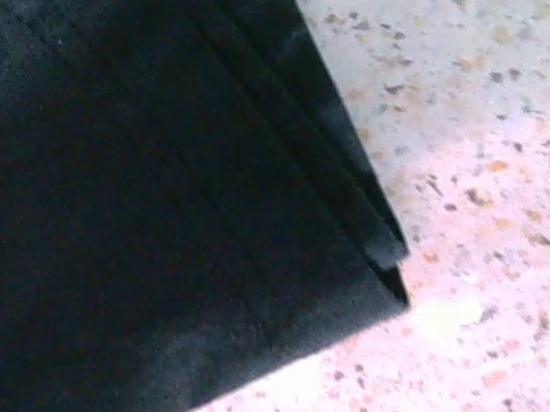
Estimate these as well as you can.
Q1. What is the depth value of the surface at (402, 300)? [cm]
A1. 13.2 cm

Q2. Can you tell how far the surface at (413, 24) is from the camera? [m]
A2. 0.118 m

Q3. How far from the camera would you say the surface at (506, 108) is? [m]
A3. 0.124 m

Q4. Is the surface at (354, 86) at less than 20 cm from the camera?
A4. Yes

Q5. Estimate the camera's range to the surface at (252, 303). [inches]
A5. 5.1 in

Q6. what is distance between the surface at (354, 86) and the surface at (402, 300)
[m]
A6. 0.045 m

